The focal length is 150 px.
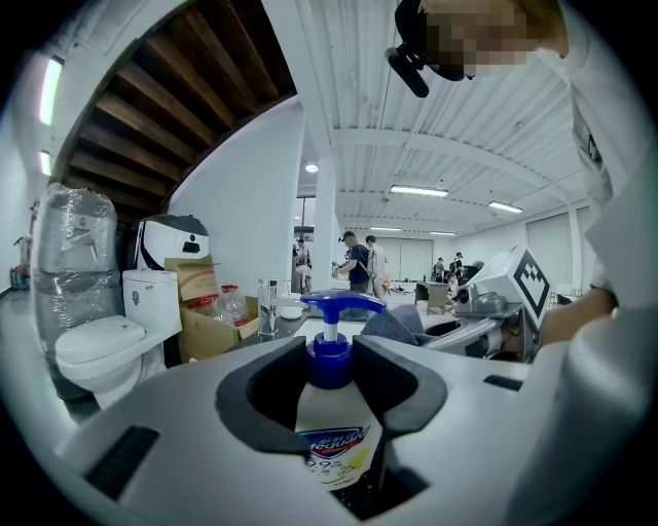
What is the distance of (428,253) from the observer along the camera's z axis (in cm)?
456.6

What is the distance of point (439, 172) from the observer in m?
2.348

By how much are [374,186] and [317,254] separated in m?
2.398

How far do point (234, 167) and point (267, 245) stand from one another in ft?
2.962

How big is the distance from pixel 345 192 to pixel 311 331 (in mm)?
3699

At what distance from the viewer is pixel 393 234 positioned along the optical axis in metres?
4.732

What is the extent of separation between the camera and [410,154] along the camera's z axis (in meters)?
2.068

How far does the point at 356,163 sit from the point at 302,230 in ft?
11.770

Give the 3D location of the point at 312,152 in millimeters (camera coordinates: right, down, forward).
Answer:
(-317, -2110, 2611)

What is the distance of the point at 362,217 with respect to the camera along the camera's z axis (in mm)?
4833

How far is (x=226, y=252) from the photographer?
1.205 metres

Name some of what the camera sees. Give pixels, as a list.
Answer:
- upright soap dispenser (332, 411)

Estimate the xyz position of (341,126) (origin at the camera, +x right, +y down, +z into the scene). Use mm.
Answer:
(178, -1821, 1690)

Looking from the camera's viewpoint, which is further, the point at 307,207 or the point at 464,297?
the point at 307,207

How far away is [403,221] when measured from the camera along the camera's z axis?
4494 mm

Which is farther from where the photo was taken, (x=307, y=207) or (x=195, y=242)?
(x=307, y=207)

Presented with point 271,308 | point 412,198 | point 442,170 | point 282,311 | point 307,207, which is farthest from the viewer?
point 307,207

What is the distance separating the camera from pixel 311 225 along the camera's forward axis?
5703 mm
